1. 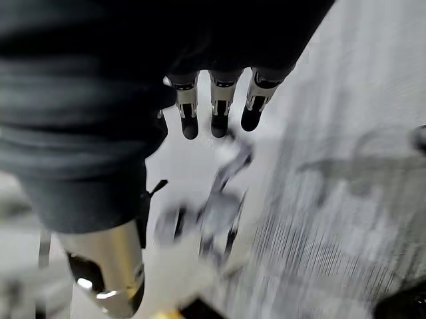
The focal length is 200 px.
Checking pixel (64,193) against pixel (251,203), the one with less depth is pixel (64,193).
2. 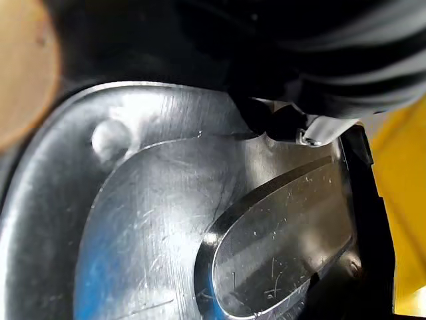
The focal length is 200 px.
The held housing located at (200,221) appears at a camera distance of 11 centimetres.
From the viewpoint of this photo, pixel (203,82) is 11 centimetres away.
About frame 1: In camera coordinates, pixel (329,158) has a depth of 52 centimetres.
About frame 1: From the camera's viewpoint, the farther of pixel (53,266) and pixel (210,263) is pixel (210,263).
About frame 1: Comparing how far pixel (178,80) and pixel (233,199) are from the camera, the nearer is pixel (178,80).
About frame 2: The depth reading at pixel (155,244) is 11 centimetres.
